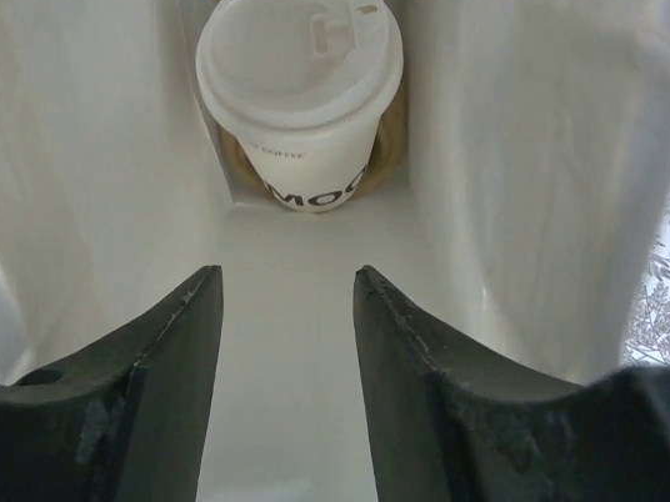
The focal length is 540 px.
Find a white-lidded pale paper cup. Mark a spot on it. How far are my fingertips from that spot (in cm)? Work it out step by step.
Where the fingertips would meet: pixel (286, 275), depth ≈ 14.9 cm
White-lidded pale paper cup: pixel (300, 39), depth ≈ 22.5 cm
Forward = object depth - fingertip depth = 22.5 - 14.9 = 7.6 cm
Right of the fingertips ≈ 0.6 cm
Down from the fingertips ≈ -8.9 cm
Total distance = √(forward² + right² + down²) = √(7.6² + 0.6² + (-8.9)²) = 11.7 cm
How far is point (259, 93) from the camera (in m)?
0.220
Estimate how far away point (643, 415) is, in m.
0.033
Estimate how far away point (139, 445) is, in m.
0.071
